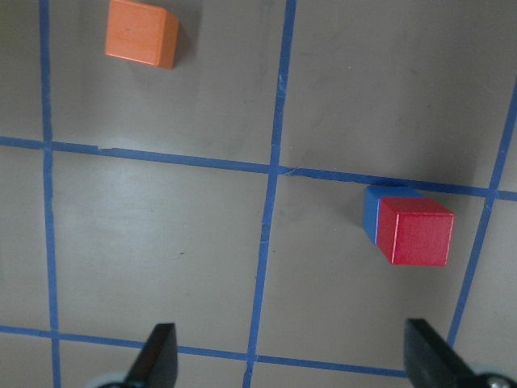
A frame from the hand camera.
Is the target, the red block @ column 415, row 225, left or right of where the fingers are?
right
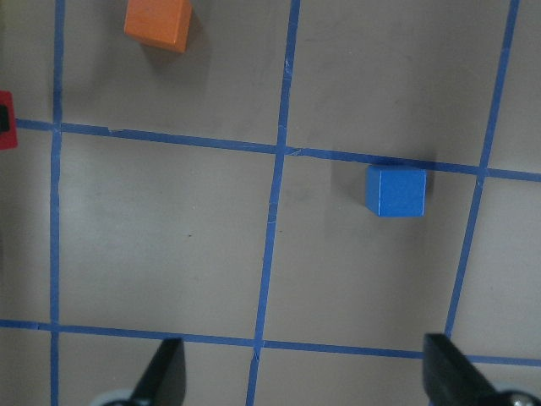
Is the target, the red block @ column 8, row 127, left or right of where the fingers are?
left
